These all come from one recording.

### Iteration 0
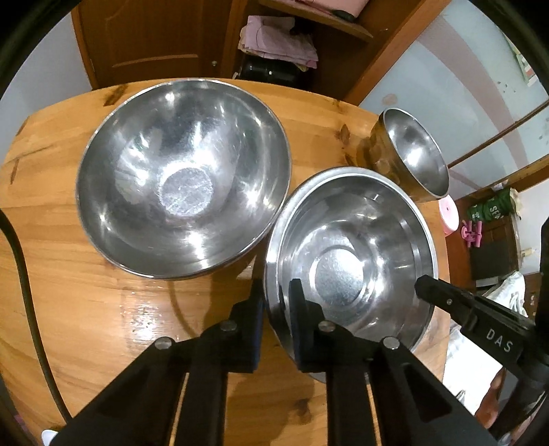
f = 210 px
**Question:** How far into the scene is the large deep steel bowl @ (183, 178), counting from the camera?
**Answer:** ~12.4 cm.

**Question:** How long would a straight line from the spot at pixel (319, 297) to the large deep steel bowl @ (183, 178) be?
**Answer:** ~13.2 cm.

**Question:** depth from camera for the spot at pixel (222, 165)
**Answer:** ~12.2 cm.


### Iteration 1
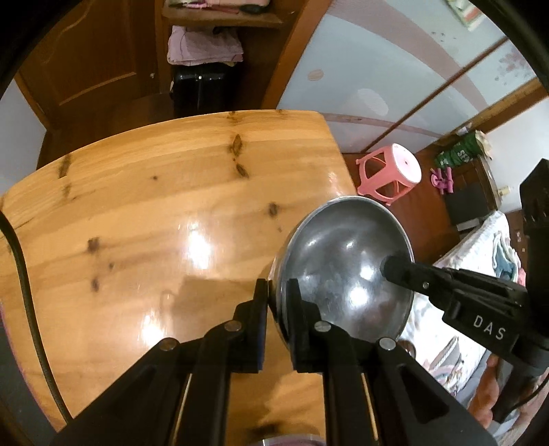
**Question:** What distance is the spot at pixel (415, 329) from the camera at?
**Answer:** ~49.1 cm.

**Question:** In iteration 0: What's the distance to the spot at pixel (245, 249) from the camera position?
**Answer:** ~9.4 cm.

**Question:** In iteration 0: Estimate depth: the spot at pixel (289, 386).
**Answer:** ~13.8 cm.

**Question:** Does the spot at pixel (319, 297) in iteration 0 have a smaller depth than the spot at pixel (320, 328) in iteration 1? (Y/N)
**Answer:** N.

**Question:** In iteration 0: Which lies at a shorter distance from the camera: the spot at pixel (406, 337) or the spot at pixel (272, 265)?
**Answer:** The spot at pixel (272, 265).

